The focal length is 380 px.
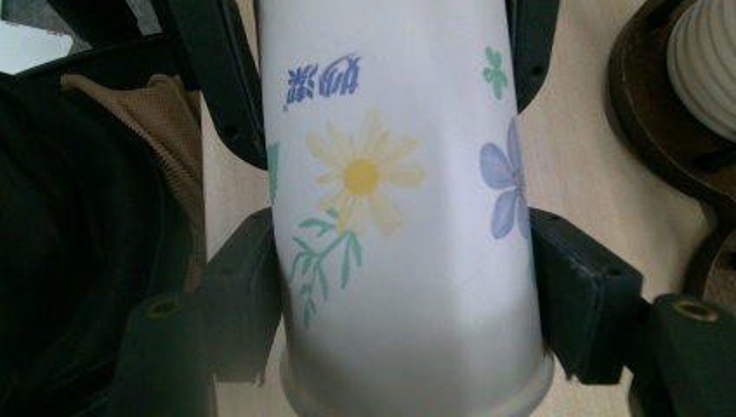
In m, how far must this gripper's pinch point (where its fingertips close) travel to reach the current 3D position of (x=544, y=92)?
0.103

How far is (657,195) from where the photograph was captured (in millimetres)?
151

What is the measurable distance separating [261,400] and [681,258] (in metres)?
0.171

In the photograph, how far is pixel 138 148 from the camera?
0.799 feet

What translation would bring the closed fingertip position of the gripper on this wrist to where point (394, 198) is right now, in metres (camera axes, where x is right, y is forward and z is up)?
(-0.005, -0.057, 0.008)

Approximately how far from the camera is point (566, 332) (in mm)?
66

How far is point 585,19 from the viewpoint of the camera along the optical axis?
0.170 m

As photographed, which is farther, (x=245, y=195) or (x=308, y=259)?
(x=245, y=195)

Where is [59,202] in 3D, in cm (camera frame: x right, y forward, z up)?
(-16.7, 20.4, 0.3)

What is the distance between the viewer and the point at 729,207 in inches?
5.54

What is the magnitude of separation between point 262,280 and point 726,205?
0.564ft

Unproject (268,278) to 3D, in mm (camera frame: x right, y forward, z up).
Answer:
(-19, 71, -13)

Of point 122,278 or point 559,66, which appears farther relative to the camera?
point 122,278

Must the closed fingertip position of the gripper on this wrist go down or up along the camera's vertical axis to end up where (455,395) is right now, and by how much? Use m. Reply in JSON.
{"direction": "down", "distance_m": 0.022}

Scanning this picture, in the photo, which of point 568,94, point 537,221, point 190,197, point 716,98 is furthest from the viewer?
point 190,197

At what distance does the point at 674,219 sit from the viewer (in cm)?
14.9

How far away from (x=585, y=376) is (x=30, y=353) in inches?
9.30

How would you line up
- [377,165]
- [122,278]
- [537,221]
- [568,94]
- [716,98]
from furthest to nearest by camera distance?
[122,278] → [568,94] → [716,98] → [537,221] → [377,165]

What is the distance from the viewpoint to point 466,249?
0.187 feet

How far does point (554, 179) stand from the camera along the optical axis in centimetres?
15.6

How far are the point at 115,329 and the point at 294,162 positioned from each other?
0.649ft

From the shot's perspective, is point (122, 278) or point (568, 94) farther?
point (122, 278)

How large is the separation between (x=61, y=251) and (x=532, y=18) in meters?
0.233

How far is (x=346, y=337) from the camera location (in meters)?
0.059

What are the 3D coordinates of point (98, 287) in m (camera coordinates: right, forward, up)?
(-0.147, 0.205, -0.044)

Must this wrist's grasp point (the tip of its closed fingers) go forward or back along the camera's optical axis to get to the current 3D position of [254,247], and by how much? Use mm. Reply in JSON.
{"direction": "back", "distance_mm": 42}

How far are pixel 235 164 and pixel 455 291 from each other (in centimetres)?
13.3
